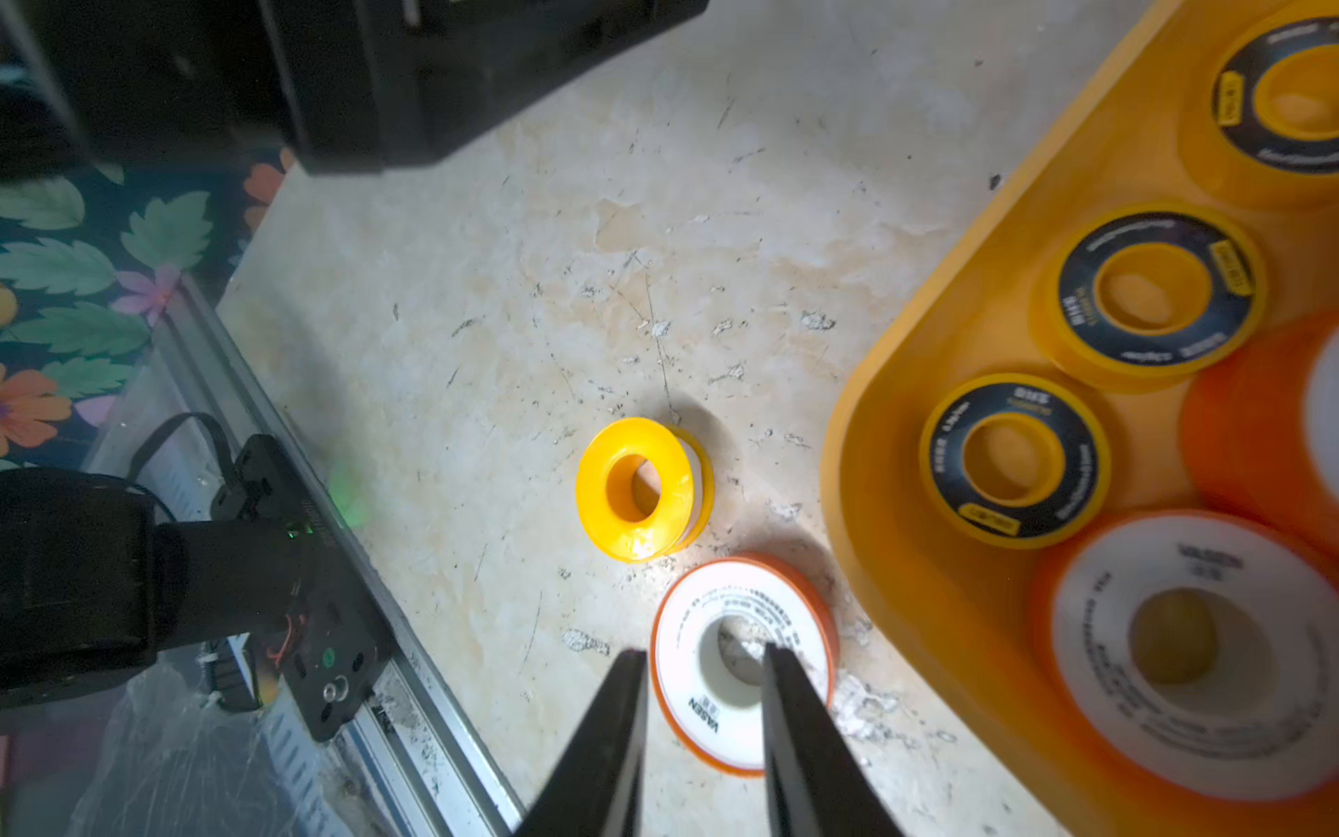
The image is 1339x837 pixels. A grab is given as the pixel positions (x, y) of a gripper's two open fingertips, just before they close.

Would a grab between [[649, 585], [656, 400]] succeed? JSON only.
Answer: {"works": true}

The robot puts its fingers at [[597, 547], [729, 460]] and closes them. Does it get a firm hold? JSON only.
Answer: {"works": true}

